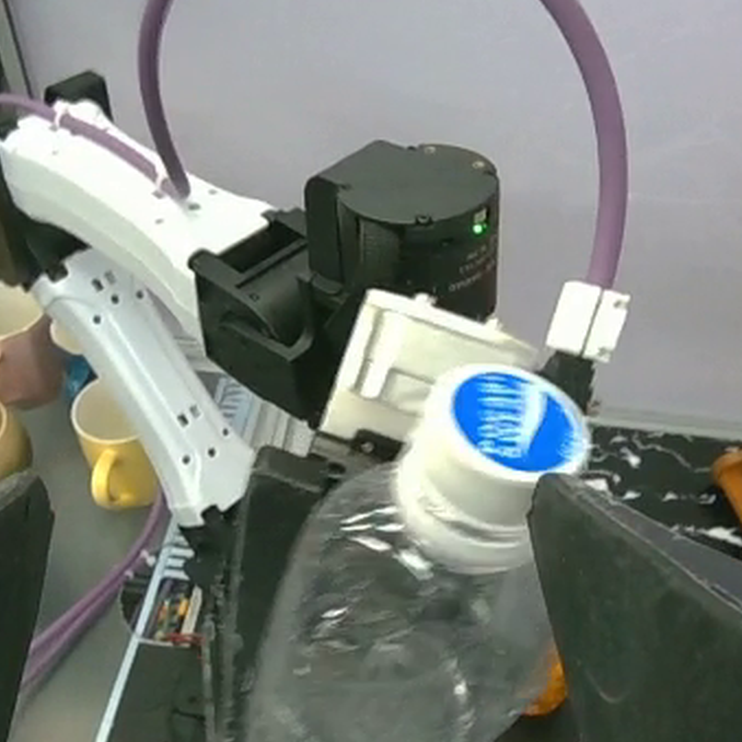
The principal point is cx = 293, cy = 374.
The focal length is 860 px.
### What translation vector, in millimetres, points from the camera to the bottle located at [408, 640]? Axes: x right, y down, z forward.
24, 55, 178

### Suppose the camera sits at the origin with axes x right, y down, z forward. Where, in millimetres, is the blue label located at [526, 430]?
42, 10, 155

